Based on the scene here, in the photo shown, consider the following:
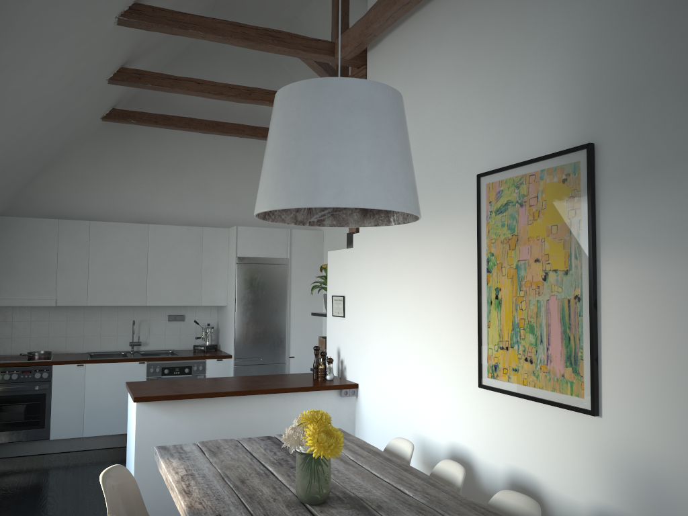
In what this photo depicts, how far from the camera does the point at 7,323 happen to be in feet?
21.0

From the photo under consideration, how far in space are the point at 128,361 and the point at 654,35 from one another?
18.1ft

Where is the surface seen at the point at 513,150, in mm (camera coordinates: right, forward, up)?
(885, 3109, 563)

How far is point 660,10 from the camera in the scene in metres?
2.34

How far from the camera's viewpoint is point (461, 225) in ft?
11.5

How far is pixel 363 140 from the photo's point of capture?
2.22 meters

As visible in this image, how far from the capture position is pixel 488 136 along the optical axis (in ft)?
10.9

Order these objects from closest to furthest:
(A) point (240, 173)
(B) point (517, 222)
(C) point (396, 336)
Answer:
(B) point (517, 222) → (C) point (396, 336) → (A) point (240, 173)

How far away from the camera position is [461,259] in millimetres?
3496

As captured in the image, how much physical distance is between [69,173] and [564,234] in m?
5.80

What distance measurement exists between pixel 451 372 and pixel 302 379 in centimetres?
166

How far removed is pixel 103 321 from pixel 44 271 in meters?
0.93

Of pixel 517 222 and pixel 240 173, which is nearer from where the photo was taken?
pixel 517 222

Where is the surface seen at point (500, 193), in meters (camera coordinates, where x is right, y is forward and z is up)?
(0.83, 3.14, 0.34)

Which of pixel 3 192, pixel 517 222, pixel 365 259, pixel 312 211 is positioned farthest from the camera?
pixel 3 192

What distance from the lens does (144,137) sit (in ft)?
23.2

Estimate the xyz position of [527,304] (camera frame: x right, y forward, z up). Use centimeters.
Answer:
(91, 294, -23)

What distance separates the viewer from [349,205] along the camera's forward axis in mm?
2158

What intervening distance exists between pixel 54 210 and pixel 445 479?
18.0 ft

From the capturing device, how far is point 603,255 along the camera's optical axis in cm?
256

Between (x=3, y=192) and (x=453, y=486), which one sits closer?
(x=453, y=486)

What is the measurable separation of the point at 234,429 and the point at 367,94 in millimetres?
2926

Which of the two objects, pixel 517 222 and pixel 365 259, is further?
pixel 365 259
